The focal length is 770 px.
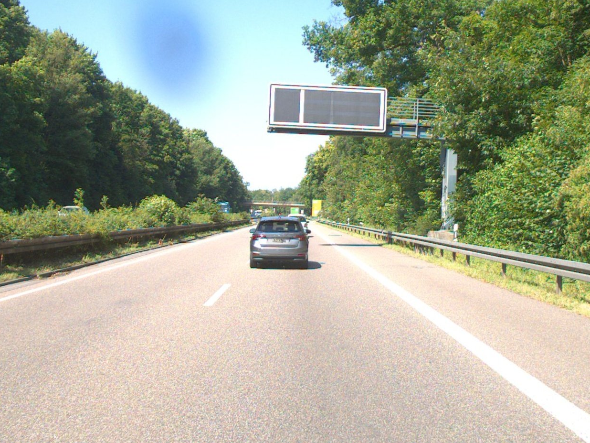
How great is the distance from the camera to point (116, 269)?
2086cm

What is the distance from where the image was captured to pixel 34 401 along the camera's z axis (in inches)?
248

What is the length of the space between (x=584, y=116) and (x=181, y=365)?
15194 mm

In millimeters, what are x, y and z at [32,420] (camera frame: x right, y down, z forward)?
(-1941, 1401, 5773)

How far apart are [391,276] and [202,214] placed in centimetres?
4610

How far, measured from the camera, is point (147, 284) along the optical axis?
16.7 meters

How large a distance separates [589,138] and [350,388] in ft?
49.8

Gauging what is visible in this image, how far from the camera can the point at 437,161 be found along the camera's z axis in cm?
3944

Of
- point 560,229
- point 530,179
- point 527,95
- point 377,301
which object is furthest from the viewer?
point 527,95

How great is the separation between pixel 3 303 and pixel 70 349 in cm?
476

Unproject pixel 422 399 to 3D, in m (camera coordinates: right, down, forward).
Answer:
(1.06, 1.42, 6.42)

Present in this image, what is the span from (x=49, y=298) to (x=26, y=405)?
7823mm

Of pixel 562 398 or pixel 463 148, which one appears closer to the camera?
pixel 562 398

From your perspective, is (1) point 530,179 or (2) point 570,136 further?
(1) point 530,179

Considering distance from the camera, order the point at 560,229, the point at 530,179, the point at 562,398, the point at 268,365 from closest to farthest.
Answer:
the point at 562,398 < the point at 268,365 < the point at 560,229 < the point at 530,179

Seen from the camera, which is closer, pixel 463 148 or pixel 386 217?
pixel 463 148

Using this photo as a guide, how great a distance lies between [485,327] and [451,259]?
1516 centimetres

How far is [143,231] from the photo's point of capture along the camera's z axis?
34.2 metres

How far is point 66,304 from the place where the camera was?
42.3 feet

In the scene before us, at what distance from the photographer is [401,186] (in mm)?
55132

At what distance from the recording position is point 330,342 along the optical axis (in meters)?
9.28

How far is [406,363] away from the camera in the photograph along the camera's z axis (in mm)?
8044

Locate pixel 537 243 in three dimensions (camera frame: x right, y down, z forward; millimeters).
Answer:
(6379, 556, 20109)
